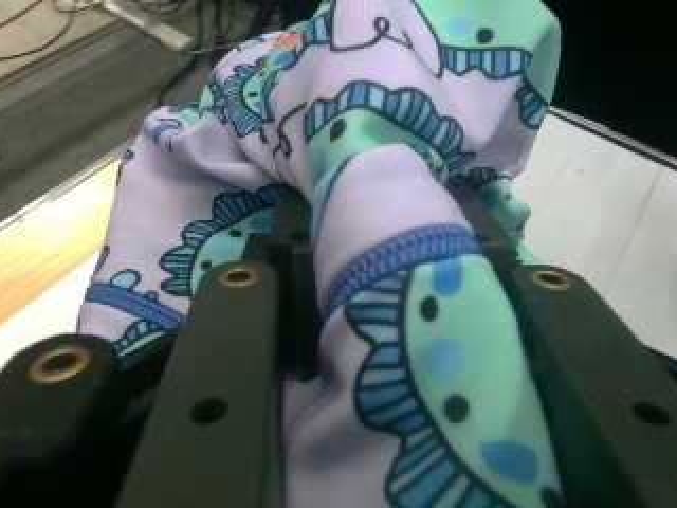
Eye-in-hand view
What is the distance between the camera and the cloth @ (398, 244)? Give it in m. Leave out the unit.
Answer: 0.072
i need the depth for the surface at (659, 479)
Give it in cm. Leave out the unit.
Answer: 4.6
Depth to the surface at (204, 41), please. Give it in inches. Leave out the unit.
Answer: 75.7
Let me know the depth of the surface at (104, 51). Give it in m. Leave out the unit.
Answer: 1.796
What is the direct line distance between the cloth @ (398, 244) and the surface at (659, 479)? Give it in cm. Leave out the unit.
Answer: 4.2
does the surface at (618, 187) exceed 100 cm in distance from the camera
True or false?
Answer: false
